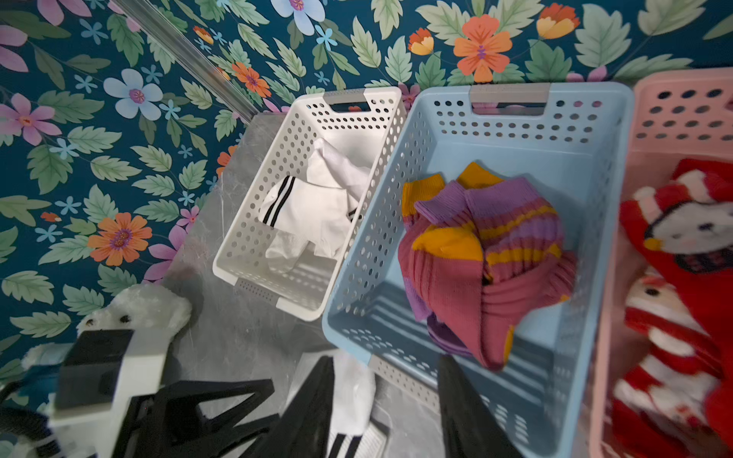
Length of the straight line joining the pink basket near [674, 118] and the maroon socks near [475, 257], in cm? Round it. They're about 22 cm apart.
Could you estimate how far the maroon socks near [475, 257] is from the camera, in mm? 244 mm from the camera.
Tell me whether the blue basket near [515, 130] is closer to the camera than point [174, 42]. Yes.
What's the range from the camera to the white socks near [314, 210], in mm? 370 mm or so.
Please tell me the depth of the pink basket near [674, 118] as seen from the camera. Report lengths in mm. I'd estimate 237 mm.
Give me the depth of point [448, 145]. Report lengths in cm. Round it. 38 cm.
